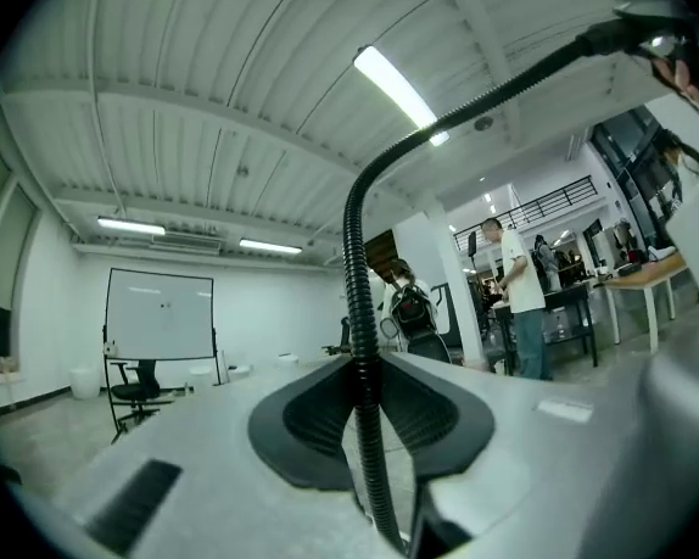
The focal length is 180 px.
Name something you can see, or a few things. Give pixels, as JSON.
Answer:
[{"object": "hose", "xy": [358, 324]}]

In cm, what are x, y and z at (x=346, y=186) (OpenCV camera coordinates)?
(-5.7, -137.0, 252.2)

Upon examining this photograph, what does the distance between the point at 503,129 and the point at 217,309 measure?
18.788ft

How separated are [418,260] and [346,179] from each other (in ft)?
6.15

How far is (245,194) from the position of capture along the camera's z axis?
7.530 ft

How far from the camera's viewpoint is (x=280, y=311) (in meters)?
4.29

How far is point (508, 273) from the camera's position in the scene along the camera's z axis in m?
1.30

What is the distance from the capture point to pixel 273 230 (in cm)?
303.8

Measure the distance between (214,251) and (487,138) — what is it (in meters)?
4.85

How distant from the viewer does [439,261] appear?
3.00 m

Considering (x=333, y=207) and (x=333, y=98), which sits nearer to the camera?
(x=333, y=98)

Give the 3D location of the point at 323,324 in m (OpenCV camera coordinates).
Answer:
(-0.714, 1.230, 4.944)

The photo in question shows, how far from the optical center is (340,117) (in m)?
1.44

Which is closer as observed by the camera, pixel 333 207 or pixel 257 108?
pixel 257 108

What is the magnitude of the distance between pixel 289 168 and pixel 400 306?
6.750 feet

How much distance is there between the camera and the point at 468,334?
2.16 metres

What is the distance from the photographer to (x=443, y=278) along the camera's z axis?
9.774ft

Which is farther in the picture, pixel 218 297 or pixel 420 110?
pixel 218 297
